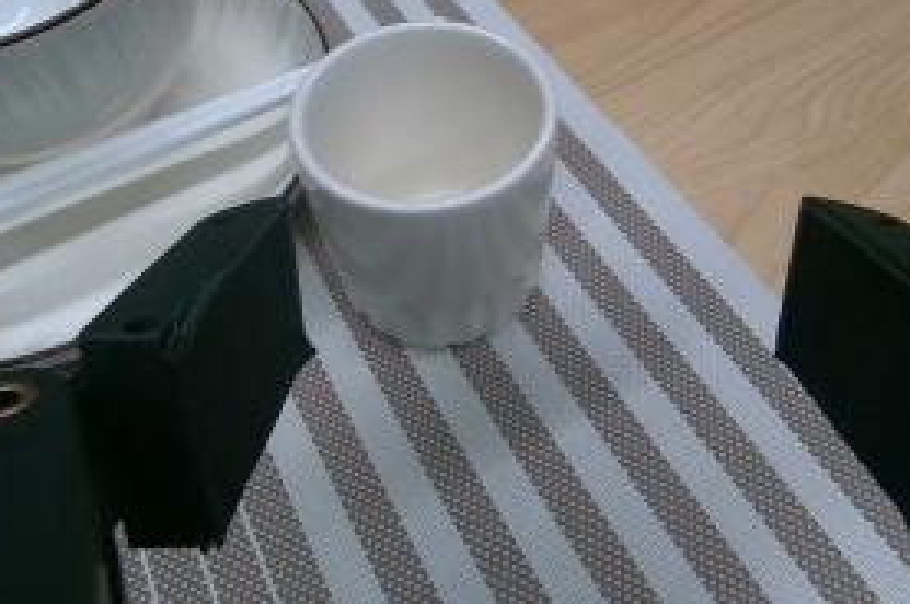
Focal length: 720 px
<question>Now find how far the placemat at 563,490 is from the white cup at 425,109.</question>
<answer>11.1 centimetres.</answer>
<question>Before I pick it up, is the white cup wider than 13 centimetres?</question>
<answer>No.</answer>
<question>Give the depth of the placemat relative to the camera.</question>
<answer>18.6 centimetres.</answer>
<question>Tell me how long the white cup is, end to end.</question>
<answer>8.5 centimetres.</answer>
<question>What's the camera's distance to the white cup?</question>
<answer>20.3 centimetres.</answer>
